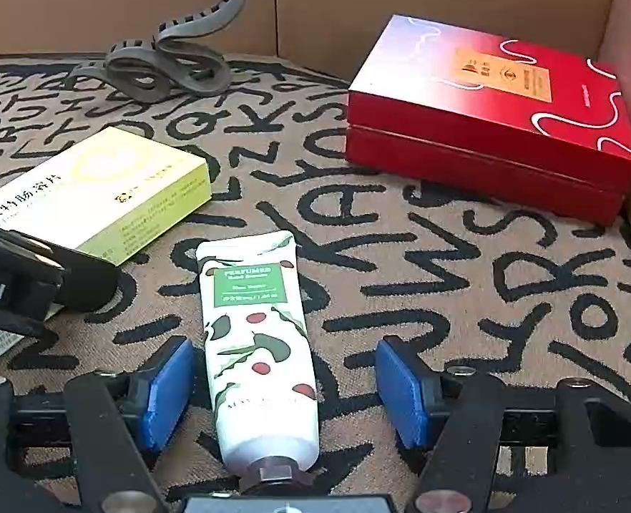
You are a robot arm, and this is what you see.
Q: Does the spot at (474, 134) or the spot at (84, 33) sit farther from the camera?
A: The spot at (84, 33).
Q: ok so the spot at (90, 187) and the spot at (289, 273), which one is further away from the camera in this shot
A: The spot at (90, 187).
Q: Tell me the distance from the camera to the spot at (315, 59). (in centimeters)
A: 35.8 cm.
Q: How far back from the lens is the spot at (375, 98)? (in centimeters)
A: 22.8 cm.
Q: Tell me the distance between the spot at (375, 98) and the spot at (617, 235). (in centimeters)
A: 13.1 cm.
